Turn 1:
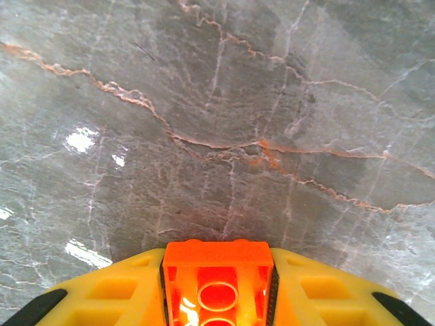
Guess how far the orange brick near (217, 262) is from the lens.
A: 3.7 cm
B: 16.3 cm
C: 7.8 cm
C: 7.8 cm
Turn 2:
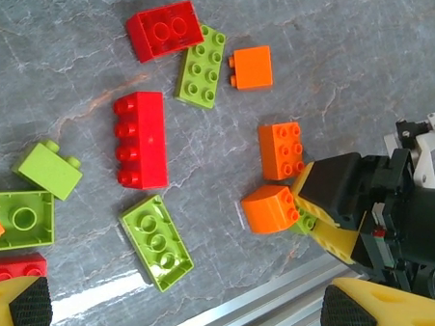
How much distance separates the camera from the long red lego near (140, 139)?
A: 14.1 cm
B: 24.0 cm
B: 24.0 cm
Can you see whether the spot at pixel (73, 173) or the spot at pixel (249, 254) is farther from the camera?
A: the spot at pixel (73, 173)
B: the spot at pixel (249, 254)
B: the spot at pixel (249, 254)
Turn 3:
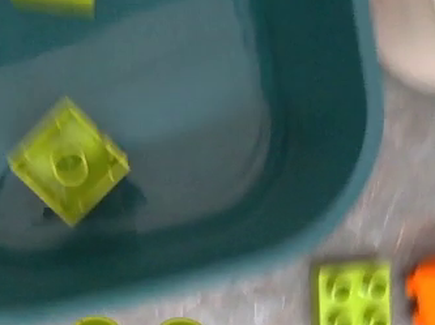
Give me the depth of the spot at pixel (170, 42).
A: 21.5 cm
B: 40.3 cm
A: 21.5 cm
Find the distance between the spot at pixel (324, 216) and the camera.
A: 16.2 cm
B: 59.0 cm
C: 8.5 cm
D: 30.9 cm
A: 16.2 cm
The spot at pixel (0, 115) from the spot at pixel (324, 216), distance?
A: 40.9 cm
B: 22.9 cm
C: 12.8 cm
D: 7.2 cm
C: 12.8 cm
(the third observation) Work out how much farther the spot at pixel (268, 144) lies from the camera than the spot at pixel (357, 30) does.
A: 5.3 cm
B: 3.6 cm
A: 5.3 cm
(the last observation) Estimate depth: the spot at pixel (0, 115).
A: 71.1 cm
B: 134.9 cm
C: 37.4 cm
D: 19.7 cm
D: 19.7 cm
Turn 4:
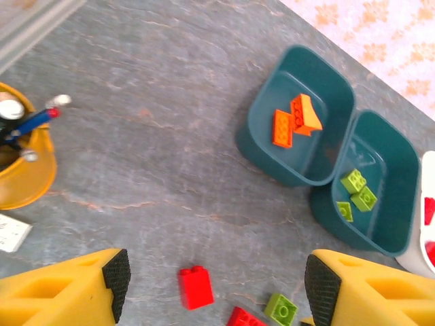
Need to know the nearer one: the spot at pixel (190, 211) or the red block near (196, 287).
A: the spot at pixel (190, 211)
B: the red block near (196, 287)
B: the red block near (196, 287)
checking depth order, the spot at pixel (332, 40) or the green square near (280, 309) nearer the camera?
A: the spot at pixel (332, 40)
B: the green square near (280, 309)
B: the green square near (280, 309)
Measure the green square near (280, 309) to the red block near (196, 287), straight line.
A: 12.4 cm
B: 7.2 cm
A: 12.4 cm
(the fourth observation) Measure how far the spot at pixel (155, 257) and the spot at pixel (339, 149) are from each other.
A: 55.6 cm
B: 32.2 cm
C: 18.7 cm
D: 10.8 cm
B: 32.2 cm
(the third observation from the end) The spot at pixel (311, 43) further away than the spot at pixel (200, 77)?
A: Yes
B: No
A: Yes
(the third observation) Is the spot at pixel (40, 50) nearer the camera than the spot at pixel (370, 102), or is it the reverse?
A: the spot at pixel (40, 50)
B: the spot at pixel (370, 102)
B: the spot at pixel (370, 102)
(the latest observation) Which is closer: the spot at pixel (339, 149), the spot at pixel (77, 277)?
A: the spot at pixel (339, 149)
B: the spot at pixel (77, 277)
B: the spot at pixel (77, 277)
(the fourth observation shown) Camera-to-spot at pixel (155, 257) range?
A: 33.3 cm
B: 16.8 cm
A: 33.3 cm
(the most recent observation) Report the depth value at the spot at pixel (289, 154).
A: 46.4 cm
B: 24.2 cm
A: 46.4 cm
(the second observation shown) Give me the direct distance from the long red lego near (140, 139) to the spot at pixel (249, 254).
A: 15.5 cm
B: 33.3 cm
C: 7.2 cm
A: 15.5 cm
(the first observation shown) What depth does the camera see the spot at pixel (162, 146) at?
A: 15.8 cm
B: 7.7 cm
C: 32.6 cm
B: 7.7 cm
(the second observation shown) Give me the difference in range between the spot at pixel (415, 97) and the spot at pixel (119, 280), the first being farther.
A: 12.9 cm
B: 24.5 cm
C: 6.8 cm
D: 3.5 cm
B: 24.5 cm
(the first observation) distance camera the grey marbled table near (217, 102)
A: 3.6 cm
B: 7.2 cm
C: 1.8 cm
B: 7.2 cm
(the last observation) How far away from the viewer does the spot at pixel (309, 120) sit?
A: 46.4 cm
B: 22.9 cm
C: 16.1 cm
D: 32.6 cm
A: 46.4 cm
